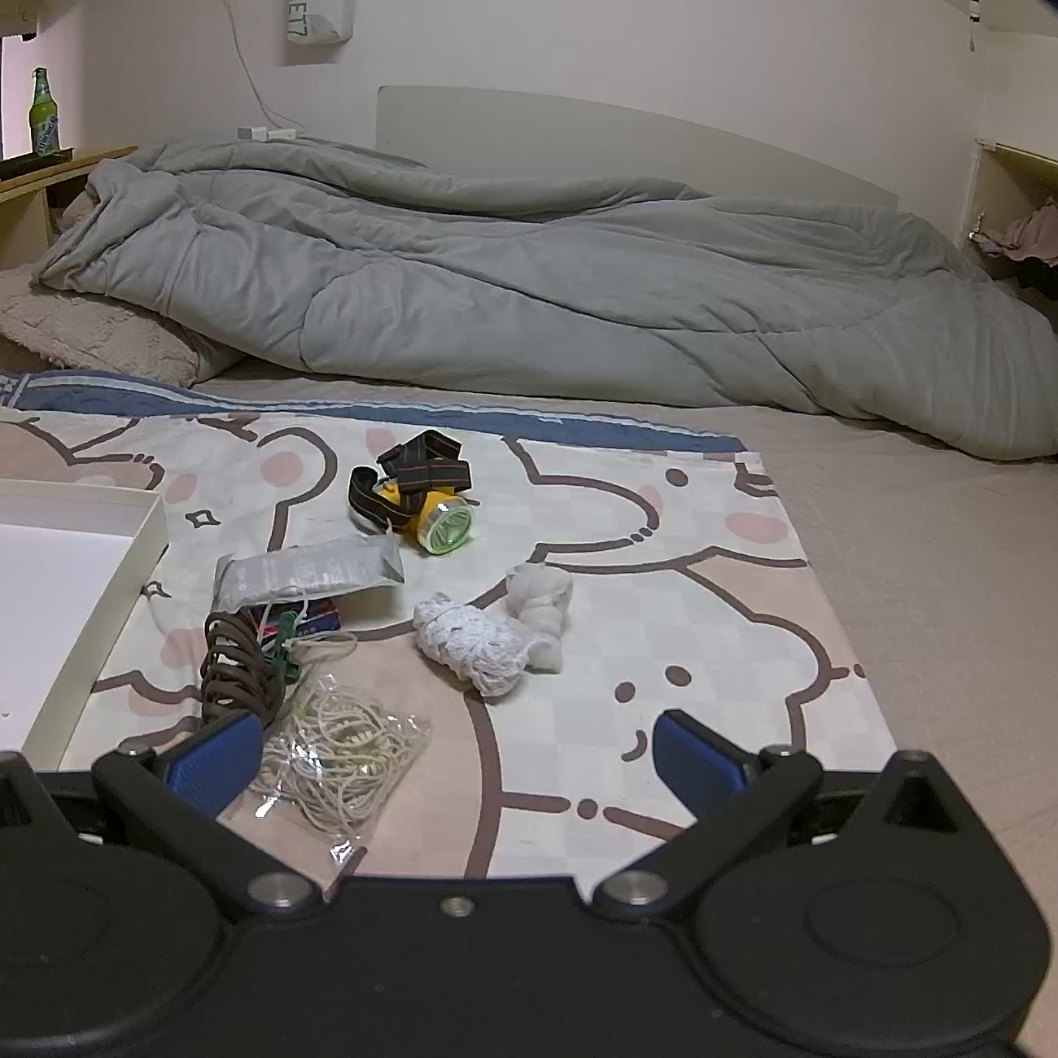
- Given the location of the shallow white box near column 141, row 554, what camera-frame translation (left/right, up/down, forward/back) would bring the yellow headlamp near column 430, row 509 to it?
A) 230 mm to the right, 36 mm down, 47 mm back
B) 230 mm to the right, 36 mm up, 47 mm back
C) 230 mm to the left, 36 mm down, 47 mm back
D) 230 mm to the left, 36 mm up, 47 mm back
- C
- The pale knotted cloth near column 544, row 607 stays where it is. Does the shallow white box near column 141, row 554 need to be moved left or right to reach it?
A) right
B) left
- A
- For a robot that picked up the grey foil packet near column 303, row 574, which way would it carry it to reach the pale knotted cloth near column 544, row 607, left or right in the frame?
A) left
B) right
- B
